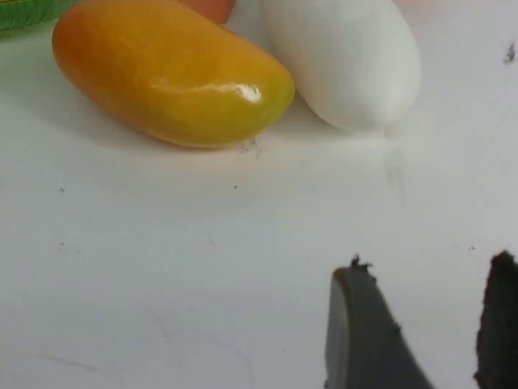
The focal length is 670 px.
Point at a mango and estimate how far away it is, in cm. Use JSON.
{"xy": [171, 67], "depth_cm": 28.8}
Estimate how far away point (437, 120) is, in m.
0.320
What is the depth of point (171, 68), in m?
0.288
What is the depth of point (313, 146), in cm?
31.4
